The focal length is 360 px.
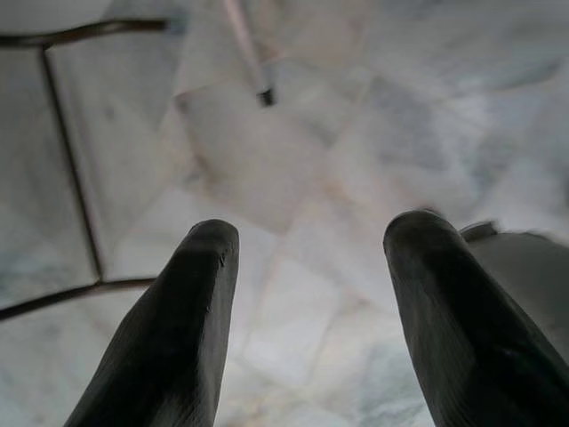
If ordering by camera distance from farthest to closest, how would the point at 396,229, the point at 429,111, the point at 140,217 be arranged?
the point at 140,217 > the point at 429,111 > the point at 396,229

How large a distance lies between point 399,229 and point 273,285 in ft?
1.977

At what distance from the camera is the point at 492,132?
57.8 centimetres

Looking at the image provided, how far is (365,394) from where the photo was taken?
66.3 cm

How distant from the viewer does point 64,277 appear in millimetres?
823

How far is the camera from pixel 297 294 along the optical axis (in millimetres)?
671

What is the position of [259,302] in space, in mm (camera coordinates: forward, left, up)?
(690, 61, -172)

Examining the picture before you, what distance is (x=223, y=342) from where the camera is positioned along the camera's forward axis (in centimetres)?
8.4

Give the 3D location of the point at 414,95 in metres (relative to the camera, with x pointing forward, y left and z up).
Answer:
(0.595, -0.203, 0.192)

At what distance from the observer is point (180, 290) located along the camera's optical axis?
0.065m

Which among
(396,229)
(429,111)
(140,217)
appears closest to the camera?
(396,229)

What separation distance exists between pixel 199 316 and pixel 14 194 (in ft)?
3.325

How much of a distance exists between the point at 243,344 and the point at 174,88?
0.529 meters

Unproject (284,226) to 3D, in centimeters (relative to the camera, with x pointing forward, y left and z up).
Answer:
(66.3, 1.1, -2.6)

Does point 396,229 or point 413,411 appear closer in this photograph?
point 396,229

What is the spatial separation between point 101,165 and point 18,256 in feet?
1.009

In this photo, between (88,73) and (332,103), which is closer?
(332,103)

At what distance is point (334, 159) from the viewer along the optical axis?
0.631 meters

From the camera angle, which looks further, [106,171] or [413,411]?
[106,171]

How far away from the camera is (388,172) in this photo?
61.6 cm

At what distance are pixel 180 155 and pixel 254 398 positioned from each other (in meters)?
0.511

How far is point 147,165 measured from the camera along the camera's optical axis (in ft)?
2.544

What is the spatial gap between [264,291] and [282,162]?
244mm
